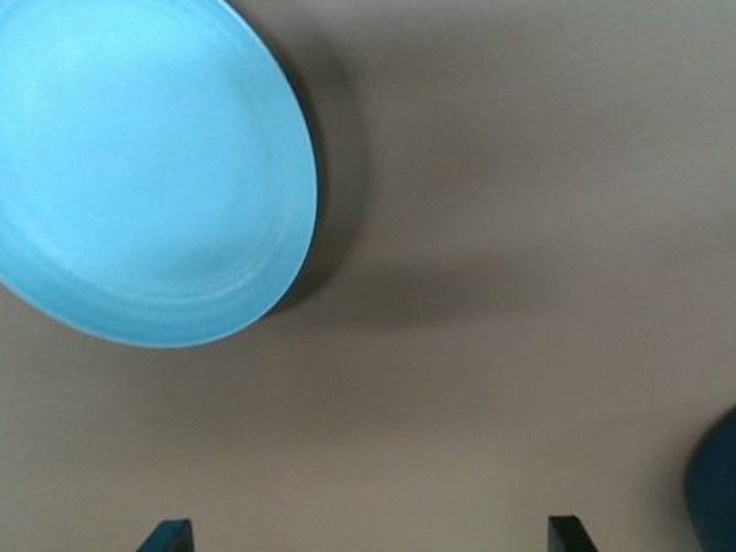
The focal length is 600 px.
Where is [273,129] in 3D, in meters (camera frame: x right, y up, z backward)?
(-0.045, 0.070, -0.295)

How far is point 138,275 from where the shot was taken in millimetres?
348

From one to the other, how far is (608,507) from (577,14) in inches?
11.96

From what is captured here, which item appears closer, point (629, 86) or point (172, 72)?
point (629, 86)

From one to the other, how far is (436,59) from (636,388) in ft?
0.701

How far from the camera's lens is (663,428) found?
345 mm

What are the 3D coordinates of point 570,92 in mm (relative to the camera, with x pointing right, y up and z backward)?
(92, 83, -269)

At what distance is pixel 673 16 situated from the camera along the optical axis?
24.7cm

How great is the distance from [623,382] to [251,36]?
266 millimetres

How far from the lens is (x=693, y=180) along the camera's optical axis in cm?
27.6

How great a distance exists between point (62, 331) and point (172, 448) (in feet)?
0.349

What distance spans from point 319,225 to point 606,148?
0.148 metres

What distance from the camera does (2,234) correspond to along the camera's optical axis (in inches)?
13.42

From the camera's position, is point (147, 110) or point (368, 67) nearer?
point (368, 67)

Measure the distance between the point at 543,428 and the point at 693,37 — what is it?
0.742 feet

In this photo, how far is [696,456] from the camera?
34.5cm

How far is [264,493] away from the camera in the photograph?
42.5cm

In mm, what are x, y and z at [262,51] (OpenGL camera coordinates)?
(-45, 97, -268)

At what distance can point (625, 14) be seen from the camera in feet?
0.822

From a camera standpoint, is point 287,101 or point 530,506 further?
point 530,506

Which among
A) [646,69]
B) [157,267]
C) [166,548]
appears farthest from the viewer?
[157,267]

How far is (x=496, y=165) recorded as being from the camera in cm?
29.0

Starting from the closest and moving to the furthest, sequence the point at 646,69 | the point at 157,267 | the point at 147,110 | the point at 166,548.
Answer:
the point at 166,548, the point at 646,69, the point at 147,110, the point at 157,267
